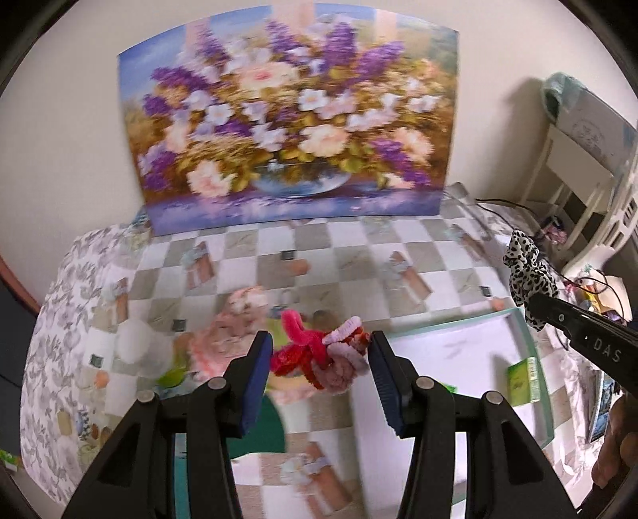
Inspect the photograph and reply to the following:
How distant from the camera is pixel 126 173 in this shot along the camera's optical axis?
1.258 feet

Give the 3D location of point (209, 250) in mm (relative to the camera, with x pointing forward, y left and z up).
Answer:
(404, 193, 44)

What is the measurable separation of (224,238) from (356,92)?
13.39 inches

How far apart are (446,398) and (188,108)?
1.494ft

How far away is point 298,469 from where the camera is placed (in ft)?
0.69

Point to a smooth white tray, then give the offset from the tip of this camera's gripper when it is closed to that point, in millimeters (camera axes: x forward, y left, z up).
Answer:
[471, 359], offset (149, -215, -85)

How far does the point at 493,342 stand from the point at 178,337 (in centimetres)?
47.0

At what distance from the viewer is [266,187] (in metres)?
0.40

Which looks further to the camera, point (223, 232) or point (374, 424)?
point (223, 232)

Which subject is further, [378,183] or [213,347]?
[378,183]

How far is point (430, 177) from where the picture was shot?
0.41 m

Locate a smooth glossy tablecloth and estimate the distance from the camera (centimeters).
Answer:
[351,256], 38.9 centimeters

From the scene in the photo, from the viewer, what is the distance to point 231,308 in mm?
270

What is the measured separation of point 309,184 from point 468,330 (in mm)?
351

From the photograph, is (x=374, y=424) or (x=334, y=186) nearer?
(x=374, y=424)

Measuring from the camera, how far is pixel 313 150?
1.199 feet

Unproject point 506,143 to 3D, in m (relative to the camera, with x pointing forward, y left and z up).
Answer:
(0.407, -0.471, 0.327)

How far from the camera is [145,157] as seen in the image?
32.2 centimetres

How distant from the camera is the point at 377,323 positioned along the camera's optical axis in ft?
1.05
